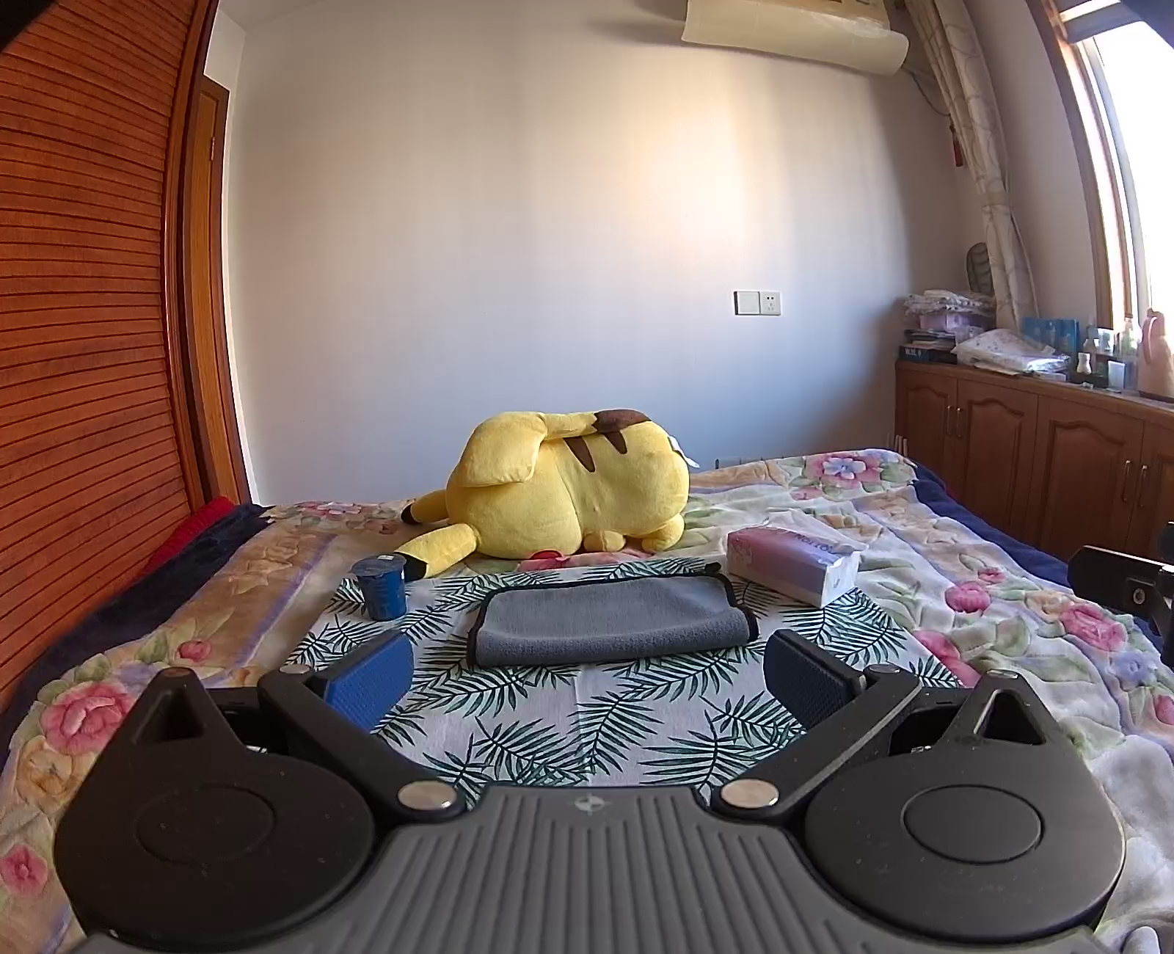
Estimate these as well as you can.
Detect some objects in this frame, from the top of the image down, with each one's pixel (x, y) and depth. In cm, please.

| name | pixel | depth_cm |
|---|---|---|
| white wall socket | [770, 301] | 173.7 |
| white plastic bag | [1003, 350] | 127.4 |
| wooden cabinet | [927, 401] | 163.7 |
| wooden cabinet | [993, 446] | 131.4 |
| yellow plush toy | [522, 485] | 79.8 |
| pink tissue pack | [813, 571] | 58.4 |
| blue can | [380, 579] | 59.6 |
| gray towel | [585, 622] | 58.2 |
| leaf print cloth | [701, 720] | 42.5 |

